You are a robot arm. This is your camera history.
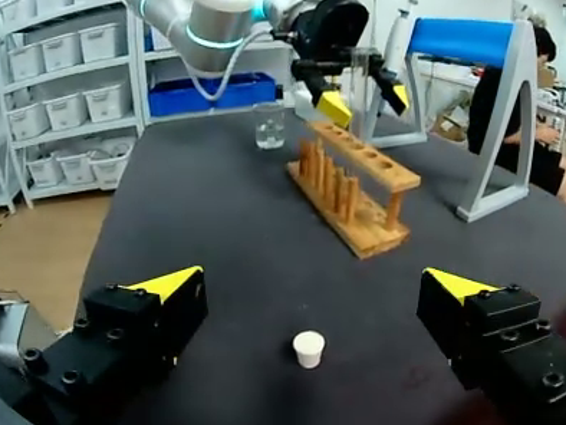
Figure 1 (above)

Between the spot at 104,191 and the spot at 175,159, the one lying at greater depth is the spot at 104,191.
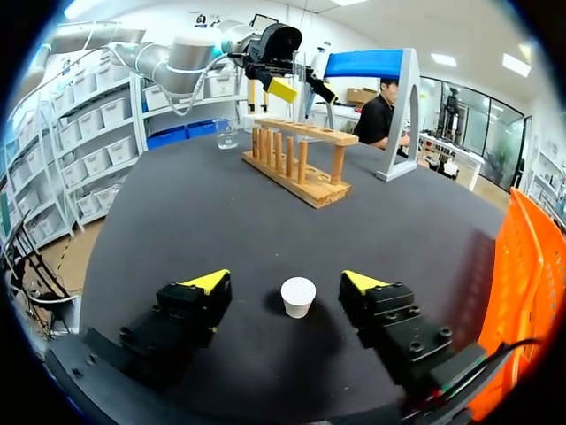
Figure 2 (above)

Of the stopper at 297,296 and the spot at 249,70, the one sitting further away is the spot at 249,70.
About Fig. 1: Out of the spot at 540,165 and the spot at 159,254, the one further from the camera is the spot at 540,165.
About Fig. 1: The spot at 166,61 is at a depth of 2083 millimeters.
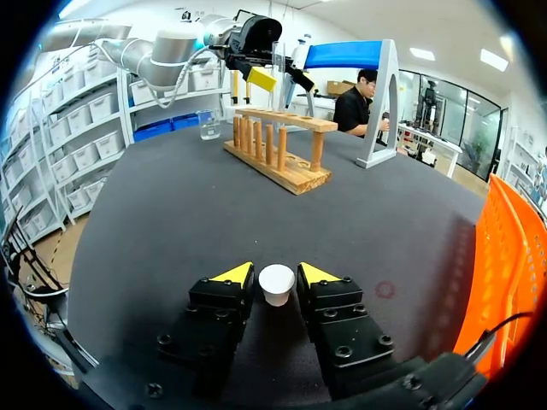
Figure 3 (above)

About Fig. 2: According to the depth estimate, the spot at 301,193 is 245 millimeters from the camera.
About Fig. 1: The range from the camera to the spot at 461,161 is 512 millimeters.
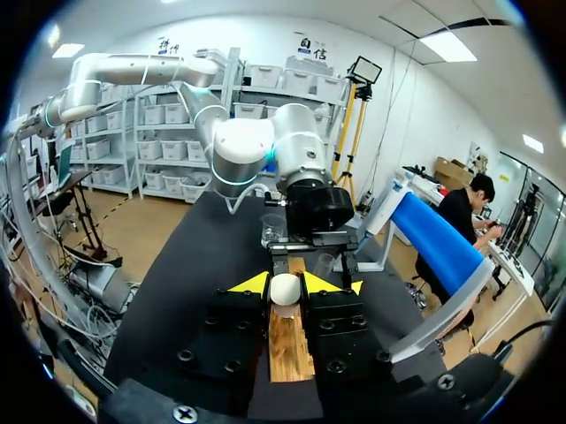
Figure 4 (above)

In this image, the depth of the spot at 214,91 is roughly 1812 millimeters.
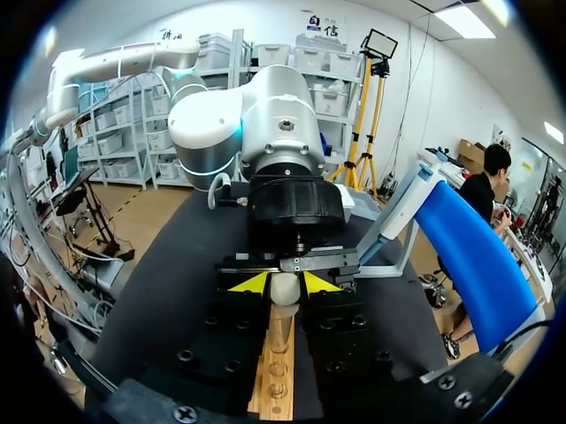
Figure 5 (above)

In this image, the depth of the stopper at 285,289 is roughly 119 millimeters.
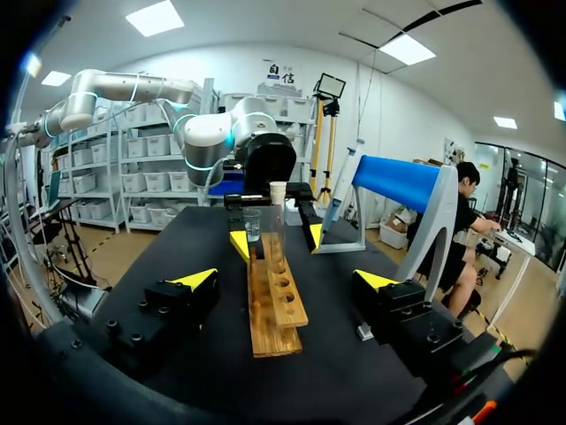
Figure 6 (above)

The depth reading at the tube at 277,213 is 240 millimeters.
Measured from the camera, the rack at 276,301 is 210 millimeters away.
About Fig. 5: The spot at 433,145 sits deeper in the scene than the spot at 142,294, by 1764 millimeters.
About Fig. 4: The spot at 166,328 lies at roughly 242 millimeters from the camera.
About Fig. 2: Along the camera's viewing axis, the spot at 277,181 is 290 millimeters out.
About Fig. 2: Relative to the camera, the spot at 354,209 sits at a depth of 229 millimeters.
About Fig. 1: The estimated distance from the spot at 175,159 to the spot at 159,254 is 293 millimeters.
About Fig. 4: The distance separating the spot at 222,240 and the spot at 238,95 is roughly 1919 millimeters.
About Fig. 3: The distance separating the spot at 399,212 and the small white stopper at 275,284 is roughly 186 millimeters.
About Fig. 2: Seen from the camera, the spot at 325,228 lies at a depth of 198 millimeters.
